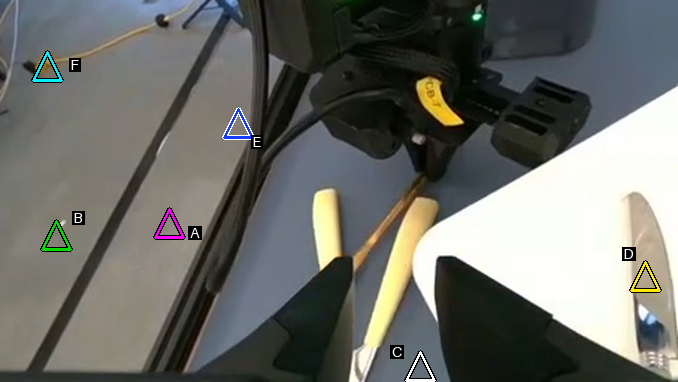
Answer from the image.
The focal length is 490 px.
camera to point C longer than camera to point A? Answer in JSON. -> {"estimate": false}
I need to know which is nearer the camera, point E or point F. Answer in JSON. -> {"estimate": "point E"}
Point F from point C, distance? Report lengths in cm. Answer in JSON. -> {"estimate_cm": 307}
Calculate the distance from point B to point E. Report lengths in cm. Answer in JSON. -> {"estimate_cm": 85}
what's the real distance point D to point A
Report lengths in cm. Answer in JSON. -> {"estimate_cm": 163}
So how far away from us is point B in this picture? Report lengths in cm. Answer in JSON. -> {"estimate_cm": 192}
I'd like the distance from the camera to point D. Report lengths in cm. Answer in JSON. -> {"estimate_cm": 26}
